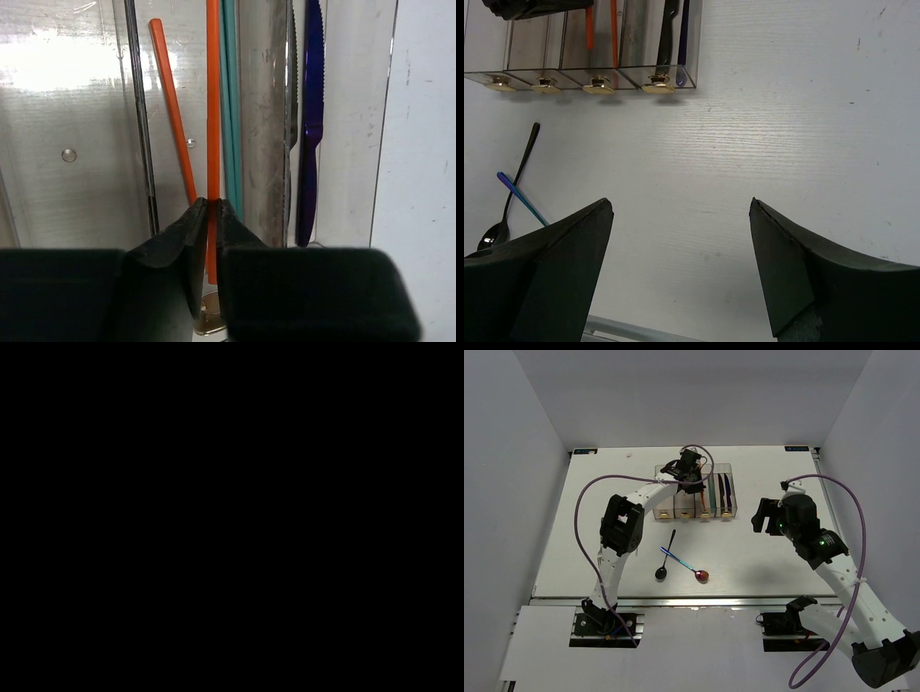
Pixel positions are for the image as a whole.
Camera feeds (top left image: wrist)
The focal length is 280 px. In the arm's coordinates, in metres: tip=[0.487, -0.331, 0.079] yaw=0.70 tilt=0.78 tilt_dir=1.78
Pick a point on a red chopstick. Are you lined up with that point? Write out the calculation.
Red chopstick: at (212, 107)
Where the gripper would land if lowered vertically: (212, 205)
Gap right in the picture: about -0.003 m
Gap up in the picture: about 0.051 m
Picture right, in the arm's axes = (cos(yaw), sin(yaw)) = (cos(0.70), sin(0.70)) = (0.765, 0.644)
Picture up, in the arm's axes = (-sin(yaw), cos(yaw)) = (-0.644, 0.765)
Move = gap right * picture right + gap up * picture up = -0.003 * (0.765, 0.644) + 0.051 * (-0.644, 0.765) = (-0.035, 0.037) m
New position = tip + move = (0.487, -0.331) + (-0.035, 0.037) = (0.452, -0.294) m
Length of the move = sqrt((-0.035)^2 + 0.037^2) = 0.051 m
Lined up (within 0.02 m)? 0.051 >= 0.02, so no
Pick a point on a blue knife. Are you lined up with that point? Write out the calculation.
Blue knife: at (311, 121)
Where the gripper would land if lowered vertically: (212, 205)
Gap right in the picture: about 0.110 m
Gap up in the picture: about 0.041 m
Picture right, in the arm's axes = (cos(yaw), sin(yaw)) = (cos(0.70), sin(0.70)) = (0.765, 0.644)
Picture up, in the arm's axes = (-sin(yaw), cos(yaw)) = (-0.644, 0.765)
Move = gap right * picture right + gap up * picture up = 0.110 * (0.765, 0.644) + 0.041 * (-0.644, 0.765) = (0.058, 0.102) m
New position = tip + move = (0.487, -0.331) + (0.058, 0.102) = (0.545, -0.229) m
Length of the move = sqrt(0.058^2 + 0.102^2) = 0.117 m
Lined up (within 0.02 m)? 0.117 >= 0.02, so no
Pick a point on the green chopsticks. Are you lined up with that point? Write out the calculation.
Green chopsticks: at (229, 107)
Where the gripper would land if lowered vertically: (212, 205)
Gap right in the picture: about 0.037 m
Gap up in the picture: about 0.051 m
Picture right, in the arm's axes = (cos(yaw), sin(yaw)) = (cos(0.70), sin(0.70)) = (0.765, 0.644)
Picture up, in the arm's axes = (-sin(yaw), cos(yaw)) = (-0.644, 0.765)
Move = gap right * picture right + gap up * picture up = 0.037 * (0.765, 0.644) + 0.051 * (-0.644, 0.765) = (-0.005, 0.063) m
New position = tip + move = (0.487, -0.331) + (-0.005, 0.063) = (0.482, -0.268) m
Length of the move = sqrt((-0.005)^2 + 0.063^2) = 0.063 m
Lined up (within 0.02 m)? 0.063 >= 0.02, so no
